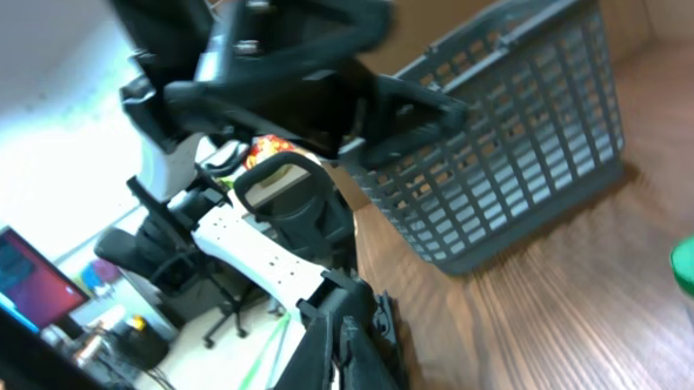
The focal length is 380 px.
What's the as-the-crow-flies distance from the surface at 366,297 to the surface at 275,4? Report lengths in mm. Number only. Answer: 342
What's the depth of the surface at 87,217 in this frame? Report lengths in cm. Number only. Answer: 272.5
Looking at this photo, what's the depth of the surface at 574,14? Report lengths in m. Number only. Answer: 0.454
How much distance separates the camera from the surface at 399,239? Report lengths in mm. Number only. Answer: 778
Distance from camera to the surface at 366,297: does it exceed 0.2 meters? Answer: yes
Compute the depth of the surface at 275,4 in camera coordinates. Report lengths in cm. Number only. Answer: 17.5
